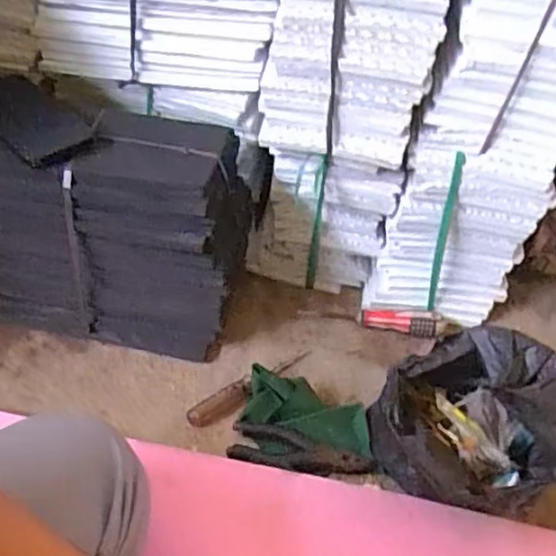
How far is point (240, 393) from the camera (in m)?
0.735
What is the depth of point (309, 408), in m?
0.691
